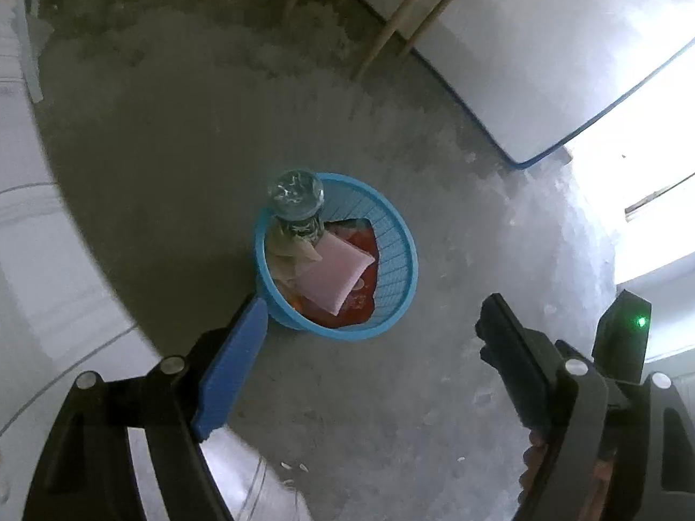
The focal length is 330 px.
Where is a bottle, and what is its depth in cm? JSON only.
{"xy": [296, 195], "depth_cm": 41.4}
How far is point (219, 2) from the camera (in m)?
0.821
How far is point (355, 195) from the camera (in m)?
0.524
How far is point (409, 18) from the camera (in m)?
1.129
